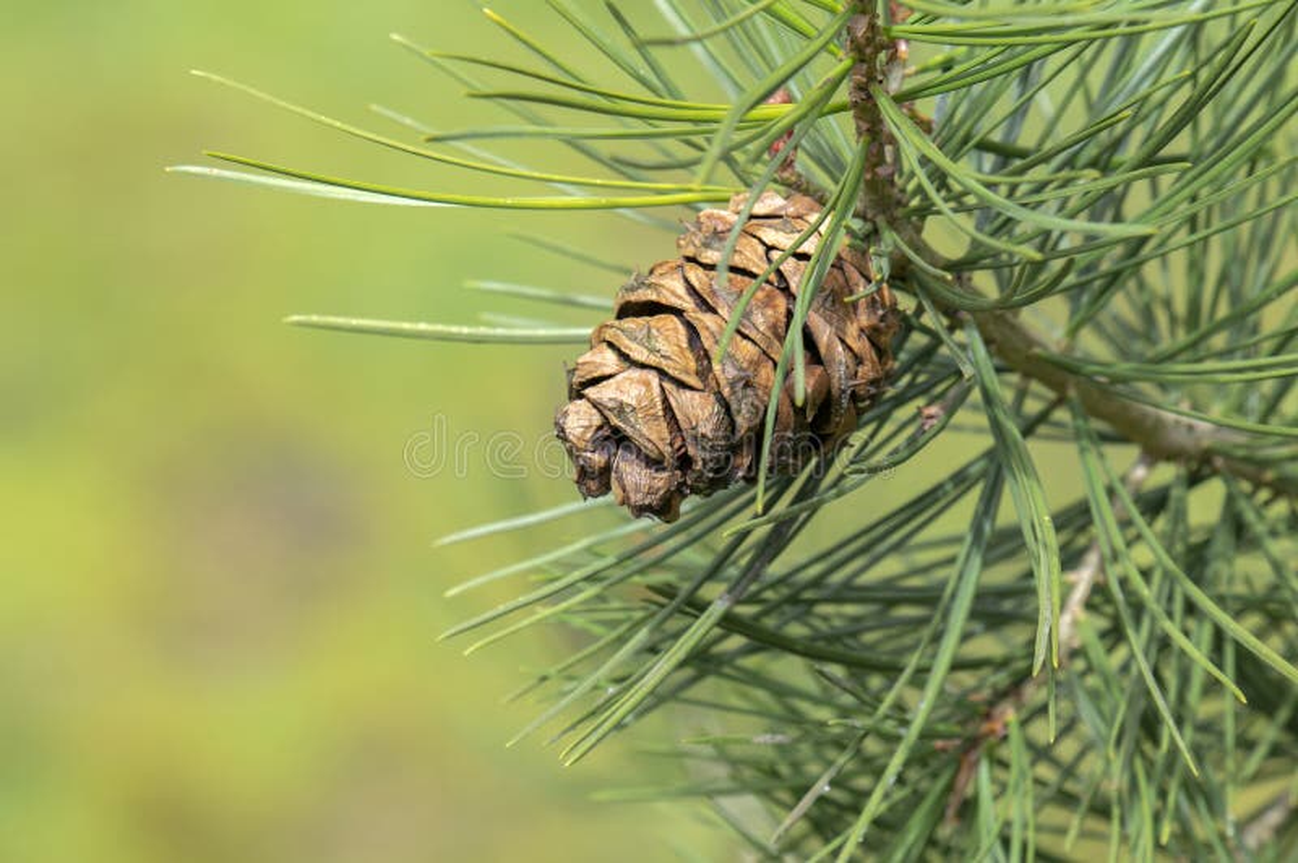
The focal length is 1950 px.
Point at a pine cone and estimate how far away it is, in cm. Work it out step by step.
Location: (704, 404)
Opposite edges: (578, 469), (867, 265)
Size in pixels = sqrt((867 - 578)^2 + (469 - 265)^2) = 354 px
True size: about 6.0 cm
Distance from the camera = focal length * true size / size in pixels = 1950 * 6.0 / 354 = 33.1 cm
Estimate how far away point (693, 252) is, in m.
0.339
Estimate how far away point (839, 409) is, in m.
0.343
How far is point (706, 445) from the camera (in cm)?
32.7
